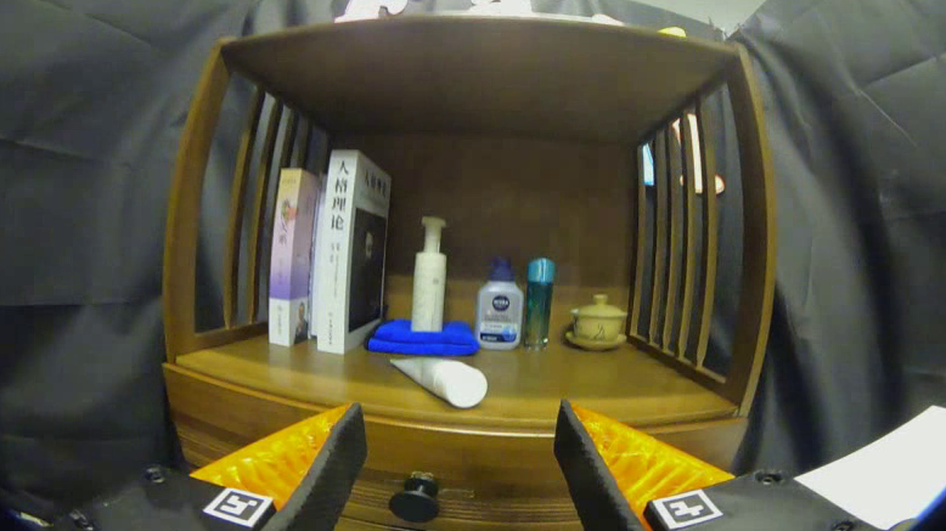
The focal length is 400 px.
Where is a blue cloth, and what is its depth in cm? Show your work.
Pixel: (394, 338)
Edges: (371, 336), (476, 340)
Size in pixels = sqrt((476 - 371)^2 + (340 - 336)^2) = 105 px
Actual size: about 12.8 cm
Distance from the camera = focal length * actual size / size in pixels = 400 * 12.8 / 105 = 48.8 cm
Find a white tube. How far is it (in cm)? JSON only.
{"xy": [454, 380], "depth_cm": 29.5}
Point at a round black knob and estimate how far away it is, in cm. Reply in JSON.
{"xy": [416, 506], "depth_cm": 22.8}
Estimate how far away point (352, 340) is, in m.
0.457
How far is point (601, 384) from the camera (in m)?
0.368
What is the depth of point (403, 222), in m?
0.629
